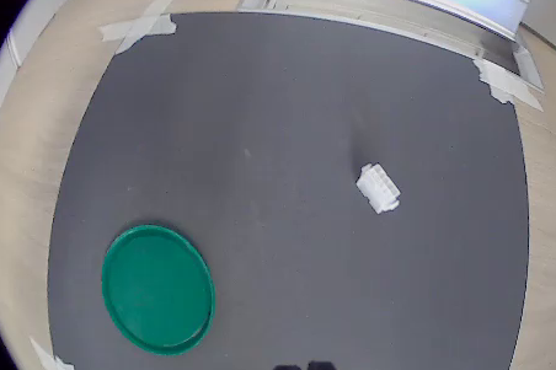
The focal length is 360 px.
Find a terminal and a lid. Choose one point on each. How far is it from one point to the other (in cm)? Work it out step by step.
Terminal: pixel (379, 187), depth ≈ 20.4 cm
Lid: pixel (158, 288), depth ≈ 19.0 cm
Difference across the image ≈ 15.1 cm
Depth difference = 20.4 − 19.0 = 1.4 cm
Total distance = √(difference across the image² + depth difference²) = √(15.1² + 1.4²) = 15.2 cm
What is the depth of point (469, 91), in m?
0.267
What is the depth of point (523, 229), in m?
0.230
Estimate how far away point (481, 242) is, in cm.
22.3
